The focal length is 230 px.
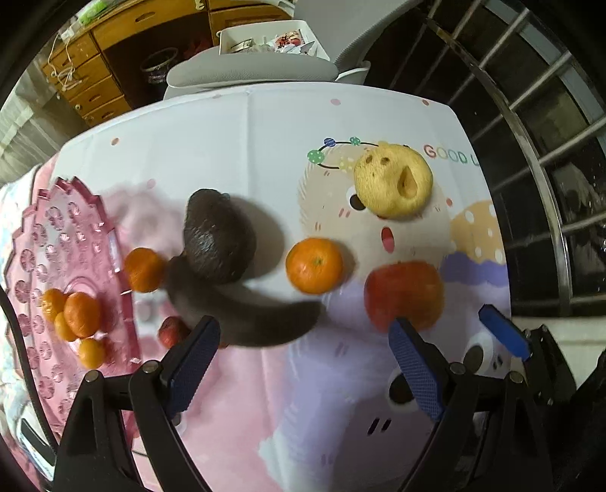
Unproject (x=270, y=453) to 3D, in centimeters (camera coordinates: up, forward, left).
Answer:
(-19.1, 16.8, 3.2)

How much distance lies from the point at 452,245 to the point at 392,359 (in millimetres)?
139

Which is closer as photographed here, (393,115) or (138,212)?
(138,212)

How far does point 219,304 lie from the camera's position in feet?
0.49

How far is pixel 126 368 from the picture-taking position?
0.17 metres

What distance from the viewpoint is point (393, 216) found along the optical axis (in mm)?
189

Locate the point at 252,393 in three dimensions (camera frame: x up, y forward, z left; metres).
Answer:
(-0.119, 0.178, 0.044)

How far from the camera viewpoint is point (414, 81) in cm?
45.9

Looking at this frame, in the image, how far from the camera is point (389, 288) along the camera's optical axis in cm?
15.4

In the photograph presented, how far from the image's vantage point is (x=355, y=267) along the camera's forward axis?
0.21 m

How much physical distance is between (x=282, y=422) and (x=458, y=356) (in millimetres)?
199

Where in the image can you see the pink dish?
(33, 242)

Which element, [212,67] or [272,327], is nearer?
[272,327]

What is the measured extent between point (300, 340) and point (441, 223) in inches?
7.58

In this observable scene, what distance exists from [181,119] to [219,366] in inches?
10.59

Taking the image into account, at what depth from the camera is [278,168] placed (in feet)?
0.70

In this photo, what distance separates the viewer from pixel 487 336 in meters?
0.21

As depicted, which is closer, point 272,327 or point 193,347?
point 193,347
